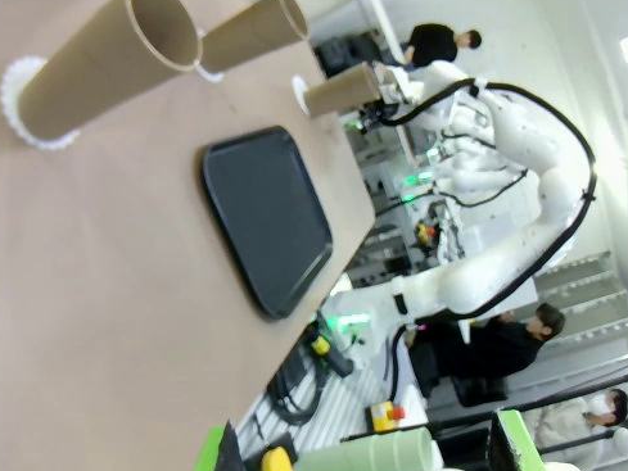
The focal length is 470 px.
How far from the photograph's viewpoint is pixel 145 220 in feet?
1.544

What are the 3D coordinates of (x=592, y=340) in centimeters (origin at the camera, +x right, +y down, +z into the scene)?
(272.4, 100.2, 393.7)

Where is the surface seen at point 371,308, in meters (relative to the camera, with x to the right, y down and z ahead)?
(0.143, 0.181, 1.147)

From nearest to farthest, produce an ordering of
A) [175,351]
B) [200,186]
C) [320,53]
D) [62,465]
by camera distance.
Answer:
[62,465] < [175,351] < [200,186] < [320,53]

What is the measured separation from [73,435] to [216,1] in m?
0.739

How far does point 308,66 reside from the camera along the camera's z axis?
1.145 metres

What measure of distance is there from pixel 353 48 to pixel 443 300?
3.231m

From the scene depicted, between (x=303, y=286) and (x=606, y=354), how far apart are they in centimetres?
422.4

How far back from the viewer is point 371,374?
4.336 feet

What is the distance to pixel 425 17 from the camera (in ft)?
15.048

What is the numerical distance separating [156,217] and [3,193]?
0.187m

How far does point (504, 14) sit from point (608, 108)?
152.7 centimetres

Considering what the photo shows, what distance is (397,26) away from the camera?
15.355 ft

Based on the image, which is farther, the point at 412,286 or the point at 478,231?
the point at 478,231

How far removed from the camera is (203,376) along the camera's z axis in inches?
18.82

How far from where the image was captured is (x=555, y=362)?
392.9 cm

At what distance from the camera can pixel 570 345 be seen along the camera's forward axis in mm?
4024

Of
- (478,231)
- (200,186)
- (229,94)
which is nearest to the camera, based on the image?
(200,186)

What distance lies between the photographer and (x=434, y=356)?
302.4cm

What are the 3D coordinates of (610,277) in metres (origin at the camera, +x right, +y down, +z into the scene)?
(3.390, 0.444, 4.601)

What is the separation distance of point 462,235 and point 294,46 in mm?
1910

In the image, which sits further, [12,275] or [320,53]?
[320,53]

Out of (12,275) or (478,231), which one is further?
(478,231)
